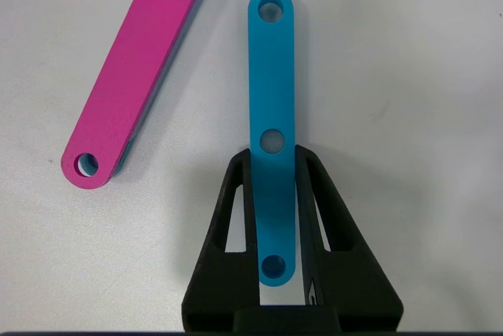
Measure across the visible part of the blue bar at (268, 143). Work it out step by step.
True span ~ 1.7 cm
Endpoints: (250, 143), (295, 143)
Span in the image = 295 - 250 = 45 px
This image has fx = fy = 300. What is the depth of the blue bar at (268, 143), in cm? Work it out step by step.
Distance = focal length * true span / span in the image = 300 * 1.7 / 45 = 11.3 cm
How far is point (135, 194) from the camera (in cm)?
13.0
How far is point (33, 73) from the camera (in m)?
0.126
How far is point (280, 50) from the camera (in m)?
0.115
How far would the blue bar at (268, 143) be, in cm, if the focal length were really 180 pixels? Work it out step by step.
Distance = focal length * true span / span in the image = 180 * 1.7 / 45 = 6.8 cm
